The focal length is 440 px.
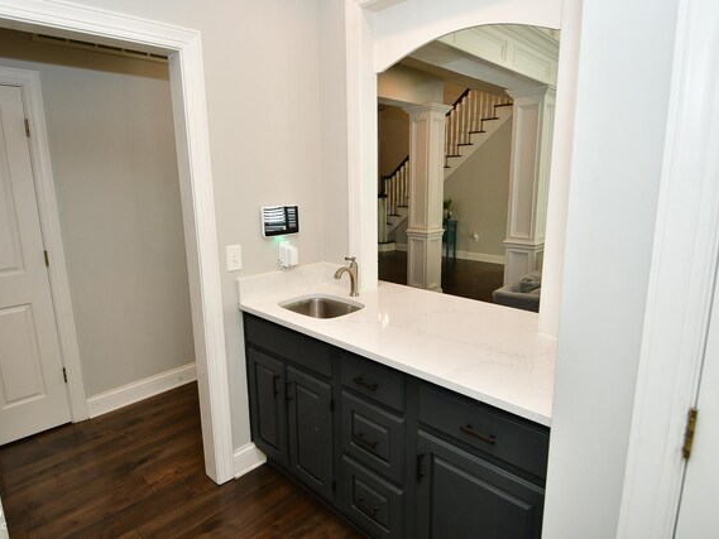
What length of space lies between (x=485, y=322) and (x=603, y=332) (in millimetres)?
1013

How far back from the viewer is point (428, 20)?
6.73 feet

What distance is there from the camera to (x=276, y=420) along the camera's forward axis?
225cm

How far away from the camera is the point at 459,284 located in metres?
6.48

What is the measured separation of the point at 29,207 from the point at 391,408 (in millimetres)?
2431

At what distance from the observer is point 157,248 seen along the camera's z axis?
3.17m

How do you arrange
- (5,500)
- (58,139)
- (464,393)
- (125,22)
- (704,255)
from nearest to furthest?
1. (704,255)
2. (464,393)
3. (125,22)
4. (5,500)
5. (58,139)

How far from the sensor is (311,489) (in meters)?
2.13

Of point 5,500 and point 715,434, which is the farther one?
point 5,500

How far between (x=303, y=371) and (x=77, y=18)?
66.3 inches

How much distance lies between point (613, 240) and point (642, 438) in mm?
431

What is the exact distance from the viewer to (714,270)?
852 millimetres

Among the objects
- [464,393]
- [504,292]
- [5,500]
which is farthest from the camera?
[504,292]

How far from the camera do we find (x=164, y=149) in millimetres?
3140

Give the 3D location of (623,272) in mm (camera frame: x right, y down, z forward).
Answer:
(565, 5, 942)

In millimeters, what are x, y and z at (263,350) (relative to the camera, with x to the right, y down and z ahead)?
(-494, 416, 2248)

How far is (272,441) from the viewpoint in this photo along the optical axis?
7.60 ft

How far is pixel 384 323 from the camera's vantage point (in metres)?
1.96

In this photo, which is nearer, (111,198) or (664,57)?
(664,57)

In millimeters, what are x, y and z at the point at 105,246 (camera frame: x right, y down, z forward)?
(-1701, -152, 2921)

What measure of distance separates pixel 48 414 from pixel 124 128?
1928mm

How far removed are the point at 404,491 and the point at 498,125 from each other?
282 inches

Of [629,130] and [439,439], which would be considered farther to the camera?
[439,439]
